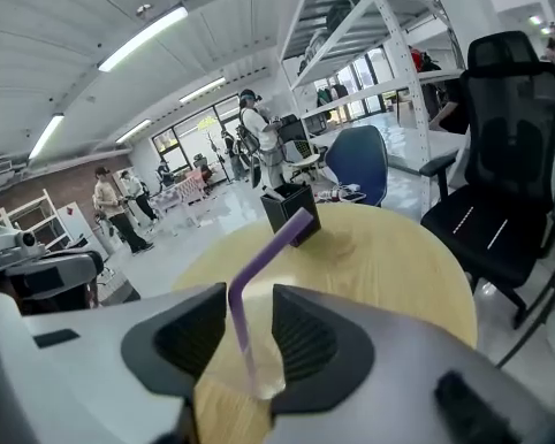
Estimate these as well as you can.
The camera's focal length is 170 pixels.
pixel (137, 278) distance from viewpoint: 6.5 ft
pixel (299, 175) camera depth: 11.0 ft
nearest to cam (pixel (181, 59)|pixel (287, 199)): Pixel (287, 199)
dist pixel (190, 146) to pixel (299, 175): 9.8 ft
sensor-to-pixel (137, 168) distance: 12.5 ft
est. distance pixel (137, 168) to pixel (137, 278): 11.7 ft
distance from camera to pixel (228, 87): 12.2 ft
